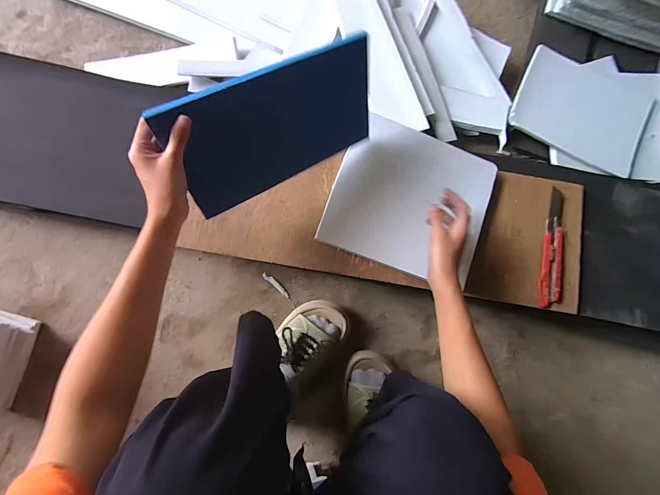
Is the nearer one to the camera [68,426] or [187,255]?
[68,426]

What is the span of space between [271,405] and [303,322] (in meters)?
0.25

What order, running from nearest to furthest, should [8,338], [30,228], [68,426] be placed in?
[68,426]
[8,338]
[30,228]

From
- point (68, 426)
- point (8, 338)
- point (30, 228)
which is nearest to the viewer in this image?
point (68, 426)

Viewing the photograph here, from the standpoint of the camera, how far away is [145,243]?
0.33 meters

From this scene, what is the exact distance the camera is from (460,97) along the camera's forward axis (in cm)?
60.5

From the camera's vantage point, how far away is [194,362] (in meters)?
0.56

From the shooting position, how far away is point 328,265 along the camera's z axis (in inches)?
20.49

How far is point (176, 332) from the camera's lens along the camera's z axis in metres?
0.57

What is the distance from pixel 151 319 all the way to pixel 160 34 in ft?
1.92

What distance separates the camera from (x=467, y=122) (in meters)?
0.60

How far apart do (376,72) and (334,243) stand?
0.31 meters

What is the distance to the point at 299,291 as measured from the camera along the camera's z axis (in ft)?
1.97

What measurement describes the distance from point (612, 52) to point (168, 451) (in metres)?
0.97

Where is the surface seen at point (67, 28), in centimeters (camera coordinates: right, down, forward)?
(-50.6, -42.1, 60.2)

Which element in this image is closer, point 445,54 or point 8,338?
point 8,338

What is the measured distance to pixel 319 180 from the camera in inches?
20.99

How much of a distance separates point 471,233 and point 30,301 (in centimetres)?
77.9

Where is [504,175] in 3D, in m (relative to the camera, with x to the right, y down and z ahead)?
(0.306, -0.126, 0.559)

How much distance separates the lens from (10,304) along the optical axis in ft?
1.81

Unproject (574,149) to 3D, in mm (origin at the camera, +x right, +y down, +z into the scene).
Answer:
(459, -184, 602)

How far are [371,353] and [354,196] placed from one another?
27.4 cm
